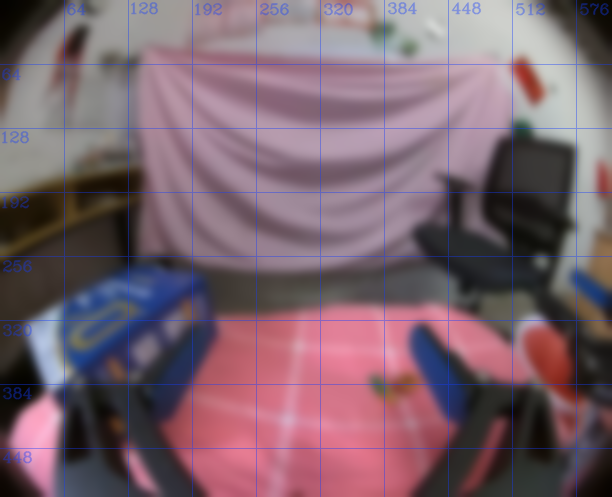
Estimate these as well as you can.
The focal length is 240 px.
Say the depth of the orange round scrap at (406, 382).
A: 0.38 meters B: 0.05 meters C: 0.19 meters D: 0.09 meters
C
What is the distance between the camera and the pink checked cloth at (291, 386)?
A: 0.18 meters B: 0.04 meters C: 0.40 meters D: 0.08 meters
A
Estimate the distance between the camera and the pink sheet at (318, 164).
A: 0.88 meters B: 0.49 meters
A
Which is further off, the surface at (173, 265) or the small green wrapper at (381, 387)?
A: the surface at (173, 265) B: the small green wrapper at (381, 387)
A
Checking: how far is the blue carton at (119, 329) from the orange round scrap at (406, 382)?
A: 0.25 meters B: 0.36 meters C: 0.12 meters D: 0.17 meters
A
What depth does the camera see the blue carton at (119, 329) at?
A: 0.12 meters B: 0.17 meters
A
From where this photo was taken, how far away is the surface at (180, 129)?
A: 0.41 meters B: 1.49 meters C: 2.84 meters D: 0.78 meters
D
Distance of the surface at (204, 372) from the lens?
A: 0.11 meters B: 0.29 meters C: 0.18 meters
C
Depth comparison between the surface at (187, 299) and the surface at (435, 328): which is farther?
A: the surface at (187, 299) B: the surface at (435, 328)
B
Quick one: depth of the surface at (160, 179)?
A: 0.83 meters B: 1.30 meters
A
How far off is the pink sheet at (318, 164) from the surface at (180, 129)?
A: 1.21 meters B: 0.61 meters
B
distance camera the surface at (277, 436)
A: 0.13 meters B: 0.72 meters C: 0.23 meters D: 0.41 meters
A
